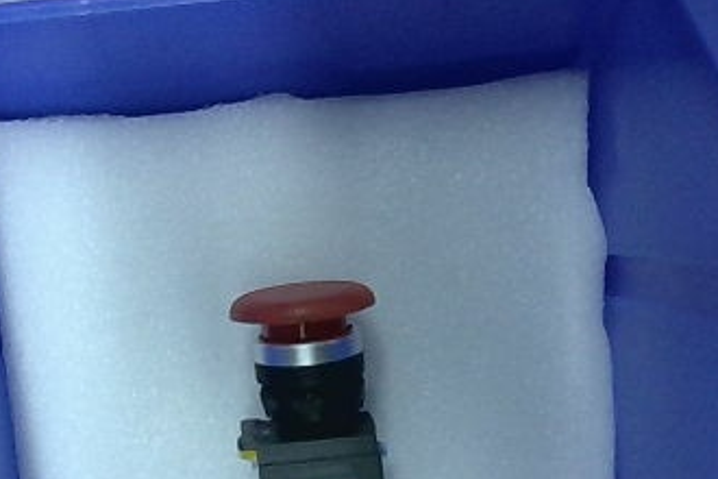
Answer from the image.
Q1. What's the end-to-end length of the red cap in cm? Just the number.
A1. 3.5

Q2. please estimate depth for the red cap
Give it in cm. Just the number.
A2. 25.0

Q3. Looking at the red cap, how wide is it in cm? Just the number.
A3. 1.5

